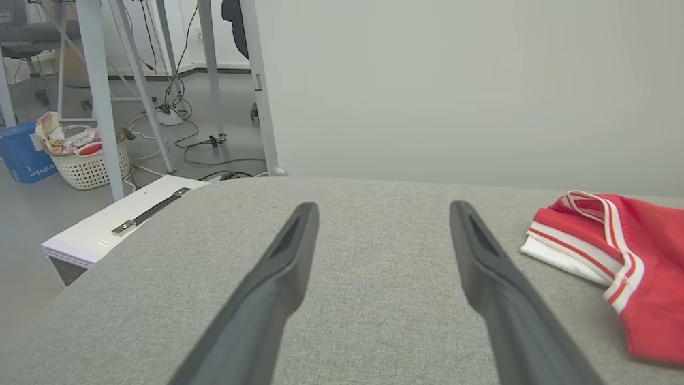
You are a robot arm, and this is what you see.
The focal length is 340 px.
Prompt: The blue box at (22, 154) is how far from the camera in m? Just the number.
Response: 1.293

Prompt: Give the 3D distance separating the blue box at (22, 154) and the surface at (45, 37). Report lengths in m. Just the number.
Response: 1.122

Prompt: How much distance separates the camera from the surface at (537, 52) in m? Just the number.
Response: 0.535

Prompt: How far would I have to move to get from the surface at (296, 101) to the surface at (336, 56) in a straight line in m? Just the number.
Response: 0.129

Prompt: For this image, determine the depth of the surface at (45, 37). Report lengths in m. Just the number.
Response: 1.960

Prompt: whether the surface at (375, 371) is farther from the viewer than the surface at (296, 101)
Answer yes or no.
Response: No.

